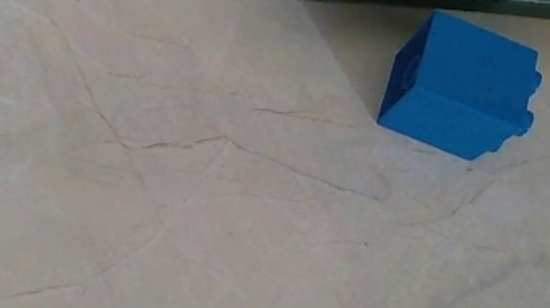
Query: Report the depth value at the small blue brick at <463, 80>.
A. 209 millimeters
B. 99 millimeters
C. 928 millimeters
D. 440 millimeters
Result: A
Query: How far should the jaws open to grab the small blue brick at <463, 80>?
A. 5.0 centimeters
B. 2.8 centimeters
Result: A
